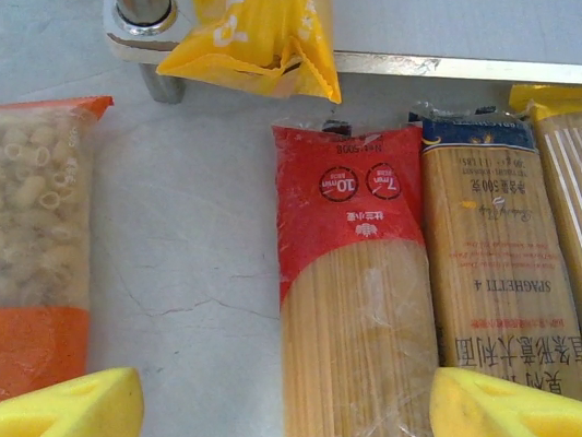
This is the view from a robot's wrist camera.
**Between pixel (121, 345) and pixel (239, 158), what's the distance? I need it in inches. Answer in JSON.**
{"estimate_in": 4.9}

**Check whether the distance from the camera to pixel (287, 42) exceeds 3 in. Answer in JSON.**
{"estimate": true}

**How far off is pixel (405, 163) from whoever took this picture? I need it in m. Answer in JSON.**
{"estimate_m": 0.244}

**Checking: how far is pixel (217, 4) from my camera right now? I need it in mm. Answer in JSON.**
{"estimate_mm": 171}

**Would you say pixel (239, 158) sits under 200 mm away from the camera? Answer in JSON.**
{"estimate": false}

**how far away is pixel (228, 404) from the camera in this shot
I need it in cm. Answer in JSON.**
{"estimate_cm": 21.6}

